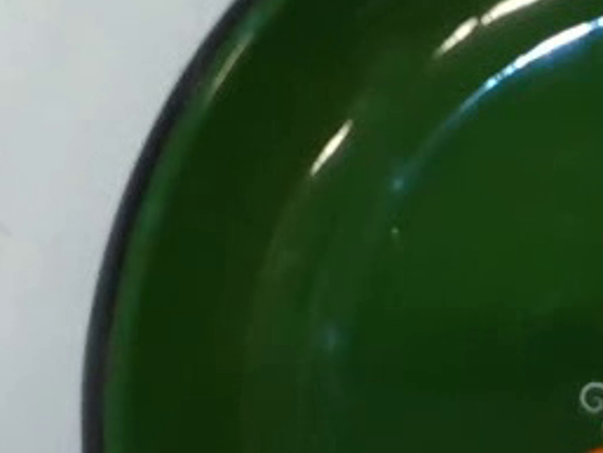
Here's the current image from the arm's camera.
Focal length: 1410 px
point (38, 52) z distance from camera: 11.6 inches.
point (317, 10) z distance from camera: 10.1 inches.
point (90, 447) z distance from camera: 9.1 inches.
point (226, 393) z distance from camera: 9.9 inches.
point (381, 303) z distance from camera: 10.2 inches.
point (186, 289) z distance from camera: 9.7 inches.
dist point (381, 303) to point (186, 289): 1.4 inches.
